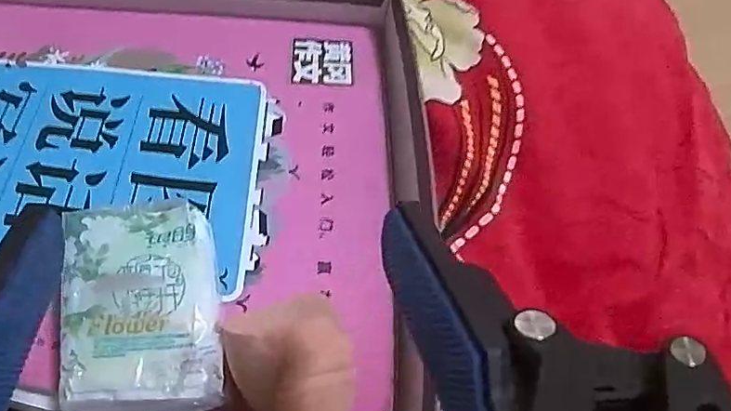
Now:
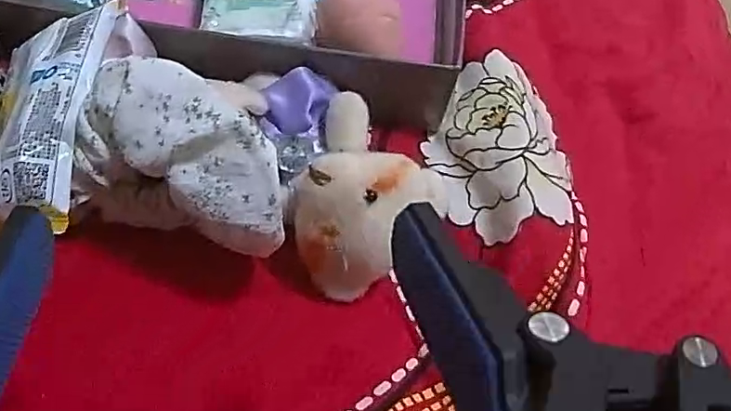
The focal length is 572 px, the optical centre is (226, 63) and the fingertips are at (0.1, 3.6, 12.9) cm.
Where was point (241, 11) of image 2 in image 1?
[113, 360]
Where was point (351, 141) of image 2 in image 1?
out of view
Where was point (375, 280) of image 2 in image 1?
out of view
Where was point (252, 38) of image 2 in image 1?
[134, 408]
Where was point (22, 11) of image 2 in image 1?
out of view
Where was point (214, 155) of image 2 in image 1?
out of view
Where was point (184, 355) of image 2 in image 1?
out of view
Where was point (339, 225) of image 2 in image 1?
out of view
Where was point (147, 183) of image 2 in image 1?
out of view
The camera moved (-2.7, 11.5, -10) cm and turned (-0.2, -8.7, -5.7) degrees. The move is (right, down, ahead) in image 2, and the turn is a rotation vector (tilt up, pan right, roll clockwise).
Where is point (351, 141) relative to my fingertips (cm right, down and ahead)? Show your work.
Same point in image 1: out of view, so can't triangulate
Depth ≈ 21.2 cm
Right of the camera = (x − centre x) × depth ÷ focal length = (351 − 226) × 21.2 ÷ 572 = 4.6 cm
Down from the camera = (y − centre y) × depth ÷ focal length = (141 − 63) × 21.2 ÷ 572 = 2.9 cm
From the fingertips = (right, down, depth) − fingertips = (4.6, 2.9, 21.2) − (0.1, 3.6, 12.9) = (4.5, -0.7, 8.3) cm
Would closing now pinch that exact spot? no
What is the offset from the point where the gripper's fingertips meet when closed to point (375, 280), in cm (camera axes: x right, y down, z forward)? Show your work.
Same point in image 1: out of view, so can't triangulate
Depth ≈ 19.7 cm
Right of the camera ≈ 5.5 cm
Down from the camera ≈ 8.1 cm
From the fingertips = (right, down, depth) − fingertips = (5.5, 8.1, 19.7) − (0.1, 3.6, 12.9) = (5.4, 4.5, 6.8) cm
Would closing now pinch that exact spot? no
